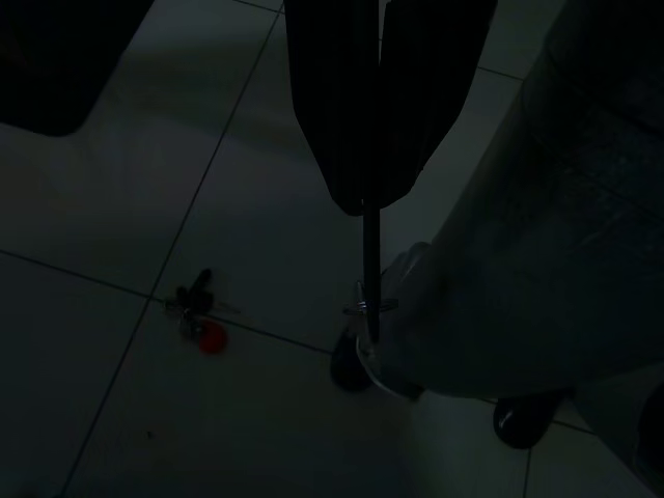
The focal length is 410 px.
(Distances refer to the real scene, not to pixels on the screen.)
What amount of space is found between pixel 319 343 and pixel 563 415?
1.178 feet

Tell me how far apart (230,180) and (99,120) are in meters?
0.264

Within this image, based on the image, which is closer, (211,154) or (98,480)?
(98,480)

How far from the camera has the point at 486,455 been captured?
544 mm

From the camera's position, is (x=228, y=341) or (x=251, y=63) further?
(x=251, y=63)

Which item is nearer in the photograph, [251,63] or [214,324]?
[214,324]

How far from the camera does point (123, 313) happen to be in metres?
0.572

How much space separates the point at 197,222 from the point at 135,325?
0.172 metres

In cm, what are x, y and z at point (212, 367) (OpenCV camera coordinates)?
(-16.3, 15.3, 55.5)

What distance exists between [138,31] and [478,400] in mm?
869

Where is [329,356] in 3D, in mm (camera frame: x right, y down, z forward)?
(-4, 140, 569)

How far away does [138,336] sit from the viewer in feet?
1.847

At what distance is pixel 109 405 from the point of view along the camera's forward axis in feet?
1.755

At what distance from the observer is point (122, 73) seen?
0.733 m

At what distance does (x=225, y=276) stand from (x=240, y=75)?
0.376 metres

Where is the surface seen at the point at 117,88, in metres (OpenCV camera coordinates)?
(-0.380, -0.295, 0.720)

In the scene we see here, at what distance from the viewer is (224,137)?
26.77 inches

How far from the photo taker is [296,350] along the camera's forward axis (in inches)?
22.39

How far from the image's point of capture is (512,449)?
54.9 cm

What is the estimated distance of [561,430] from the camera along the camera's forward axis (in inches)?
22.19

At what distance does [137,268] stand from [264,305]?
0.194 metres
